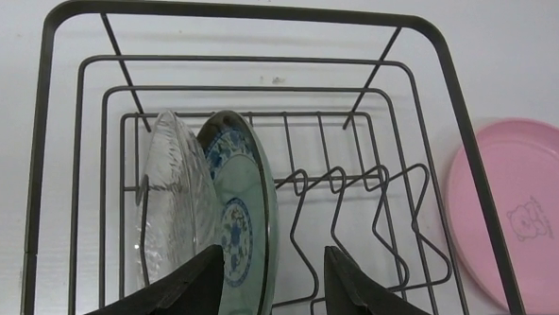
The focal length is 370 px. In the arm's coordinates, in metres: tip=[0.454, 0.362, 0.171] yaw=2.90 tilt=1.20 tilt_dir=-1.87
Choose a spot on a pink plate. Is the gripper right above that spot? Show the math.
Pink plate: at (531, 158)
Where the gripper would land: (267, 265)
Error right in the picture ≈ 0.279 m
Error up in the picture ≈ 0.139 m
Picture right, in the arm's axes = (cos(yaw), sin(yaw)) = (cos(2.90), sin(2.90)) = (-0.971, 0.239)
Picture up, in the arm's axes = (-sin(yaw), cos(yaw)) = (-0.239, -0.971)
Move = error right × picture right + error up × picture up = 0.279 × (-0.971, 0.239) + 0.139 × (-0.239, -0.971) = (-0.304, -0.068) m
Target = tip + move = (0.454, 0.362) + (-0.304, -0.068) = (0.150, 0.294) m
Length of the move = √((-0.304)² + (-0.068)²) = 0.312 m
Lined up (within 0.02 m)? 0.312 ≥ 0.02, so no
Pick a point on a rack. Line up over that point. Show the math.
Rack: at (424, 262)
Where the gripper would land: (267, 265)
Error right in the picture ≈ 0.144 m
Error up in the picture ≈ 0.028 m
Picture right, in the arm's axes = (cos(yaw), sin(yaw)) = (cos(2.90), sin(2.90)) = (-0.971, 0.239)
Picture up, in the arm's axes = (-sin(yaw), cos(yaw)) = (-0.239, -0.971)
Move = error right × picture right + error up × picture up = 0.144 × (-0.971, 0.239) + 0.028 × (-0.239, -0.971) = (-0.147, 0.007) m
Target = tip + move = (0.454, 0.362) + (-0.147, 0.007) = (0.307, 0.369) m
Length of the move = √((-0.147)² + 0.007²) = 0.147 m
Lined up before the move (within 0.02 m)? 0.147 ≥ 0.02, so no
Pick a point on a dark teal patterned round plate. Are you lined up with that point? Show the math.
Dark teal patterned round plate: at (237, 162)
Where the gripper would land: (267, 265)
Error right in the picture ≈ -0.016 m
Error up in the picture ≈ 0.060 m
Picture right, in the arm's axes = (cos(yaw), sin(yaw)) = (cos(2.90), sin(2.90)) = (-0.971, 0.239)
Picture up, in the arm's axes = (-sin(yaw), cos(yaw)) = (-0.239, -0.971)
Move = error right × picture right + error up × picture up = -0.016 × (-0.971, 0.239) + 0.060 × (-0.239, -0.971) = (0.001, -0.062) m
Target = tip + move = (0.454, 0.362) + (0.001, -0.062) = (0.455, 0.300) m
Length of the move = √(0.001² + (-0.062)²) = 0.062 m
Lined up (within 0.02 m)? 0.062 ≥ 0.02, so no
